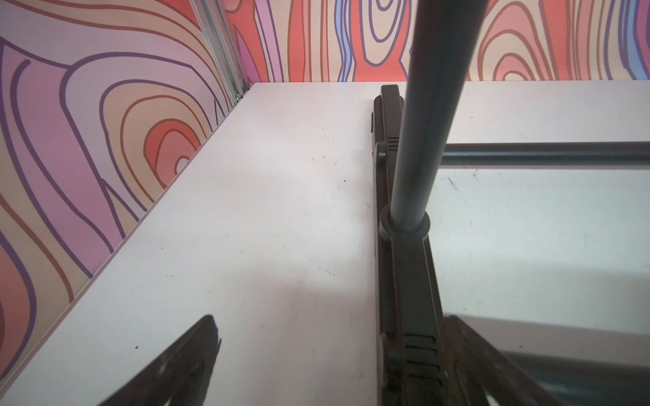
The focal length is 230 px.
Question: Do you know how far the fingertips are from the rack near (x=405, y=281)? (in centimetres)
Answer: 6.0

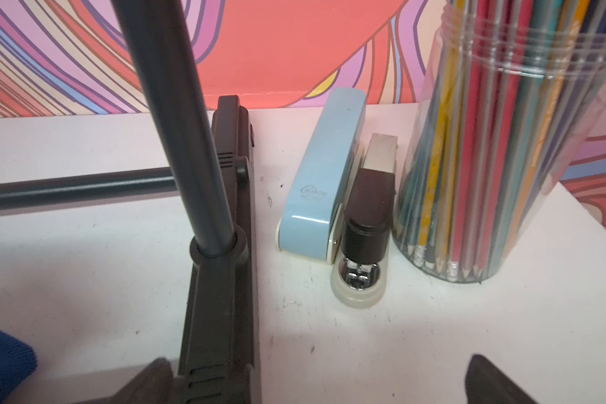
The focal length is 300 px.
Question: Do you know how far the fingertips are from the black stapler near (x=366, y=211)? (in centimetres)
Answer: 10.1

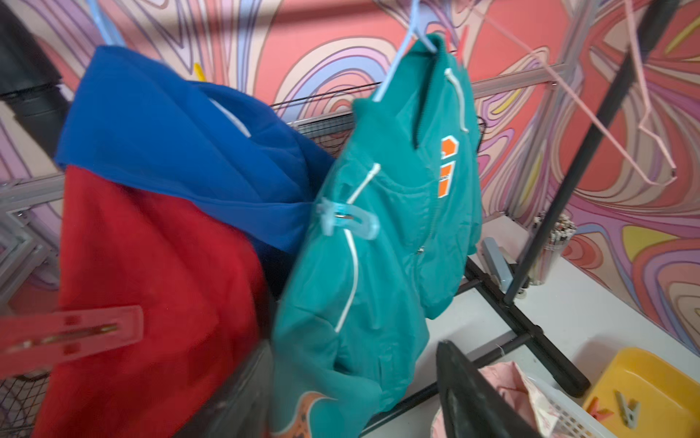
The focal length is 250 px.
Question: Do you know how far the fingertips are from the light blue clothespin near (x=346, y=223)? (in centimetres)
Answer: 7.1

